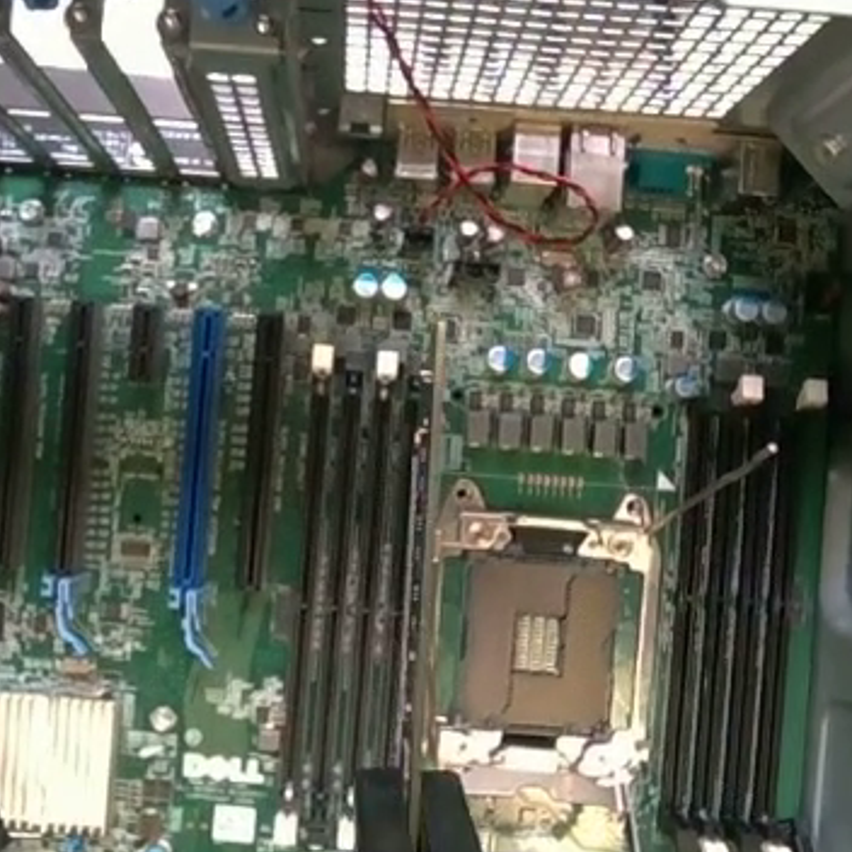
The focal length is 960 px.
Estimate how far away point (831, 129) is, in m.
0.24
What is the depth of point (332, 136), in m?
0.31
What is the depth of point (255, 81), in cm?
22.7
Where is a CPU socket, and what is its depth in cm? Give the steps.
Location: (538, 647)
Edge pixels: (534, 784), (551, 516)
Size in the image = sqrt((551 - 534)^2 + (784 - 516)^2) = 269 px
Actual size ≈ 8.7 cm
Distance = focal length * actual size / size in the image = 960 * 8.7 / 269 = 31.0 cm
